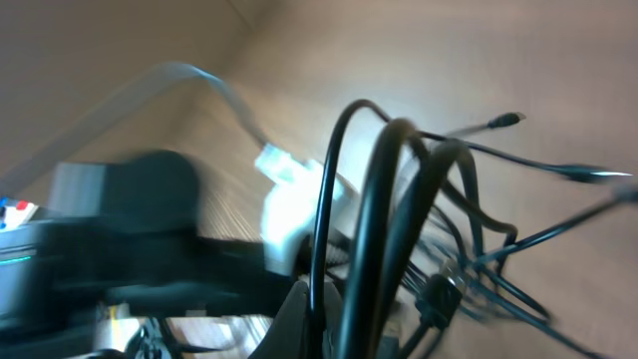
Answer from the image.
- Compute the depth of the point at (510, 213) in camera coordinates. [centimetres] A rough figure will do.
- 35 centimetres
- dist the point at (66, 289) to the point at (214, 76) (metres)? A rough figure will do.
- 0.78 metres
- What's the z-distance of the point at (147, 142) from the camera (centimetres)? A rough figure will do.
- 86 centimetres
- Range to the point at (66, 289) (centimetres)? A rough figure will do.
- 17 centimetres
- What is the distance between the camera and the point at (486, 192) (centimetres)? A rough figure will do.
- 37 centimetres
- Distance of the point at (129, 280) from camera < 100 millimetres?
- no
